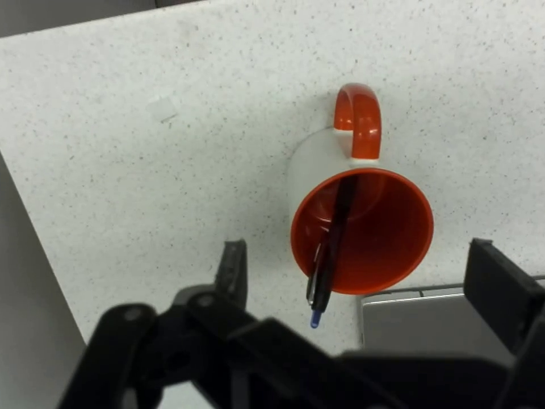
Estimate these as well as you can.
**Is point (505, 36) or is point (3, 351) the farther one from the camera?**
Point (3, 351)

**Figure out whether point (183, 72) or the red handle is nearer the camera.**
The red handle

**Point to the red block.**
No red block in this image

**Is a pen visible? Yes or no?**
Yes

